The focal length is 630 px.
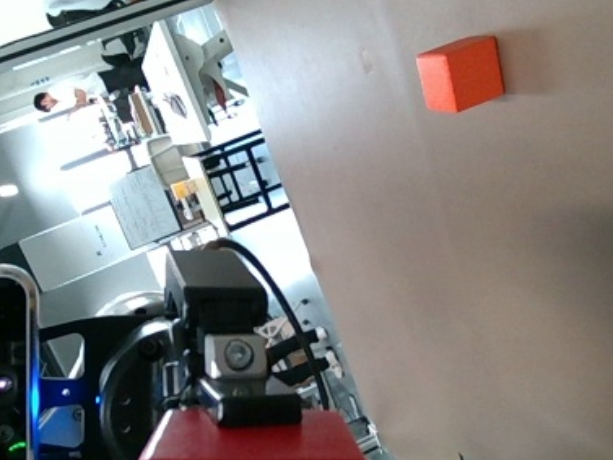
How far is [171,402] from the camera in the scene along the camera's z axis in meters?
0.184

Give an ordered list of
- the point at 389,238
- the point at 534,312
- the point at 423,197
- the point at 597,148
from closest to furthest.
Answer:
1. the point at 597,148
2. the point at 534,312
3. the point at 423,197
4. the point at 389,238

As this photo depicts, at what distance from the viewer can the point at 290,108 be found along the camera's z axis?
118.6 centimetres

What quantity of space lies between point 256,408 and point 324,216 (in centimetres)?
110.9

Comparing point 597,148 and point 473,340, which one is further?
point 473,340

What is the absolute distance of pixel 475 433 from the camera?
915 mm

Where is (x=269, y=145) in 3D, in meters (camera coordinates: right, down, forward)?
(-0.086, -0.192, 1.475)

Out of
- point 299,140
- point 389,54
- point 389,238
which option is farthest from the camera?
point 299,140

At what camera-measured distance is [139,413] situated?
0.252 m

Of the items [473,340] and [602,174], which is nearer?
[602,174]

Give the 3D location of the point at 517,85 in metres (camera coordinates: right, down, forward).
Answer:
(0.173, -0.117, 0.525)

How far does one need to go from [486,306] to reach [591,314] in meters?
0.185

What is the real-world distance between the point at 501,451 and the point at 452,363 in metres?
0.137

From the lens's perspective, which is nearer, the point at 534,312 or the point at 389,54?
the point at 534,312

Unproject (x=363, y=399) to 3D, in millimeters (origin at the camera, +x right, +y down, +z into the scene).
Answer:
(146, 434, 1582)

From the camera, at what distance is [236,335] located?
0.178m

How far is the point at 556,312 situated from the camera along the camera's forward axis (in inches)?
23.30

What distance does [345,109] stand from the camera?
3.002 feet

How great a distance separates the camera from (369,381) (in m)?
1.448

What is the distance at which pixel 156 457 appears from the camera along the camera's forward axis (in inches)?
5.11

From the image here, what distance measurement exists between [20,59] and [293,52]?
616 mm

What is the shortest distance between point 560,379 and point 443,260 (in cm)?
21.9

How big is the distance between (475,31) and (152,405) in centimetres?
43.6
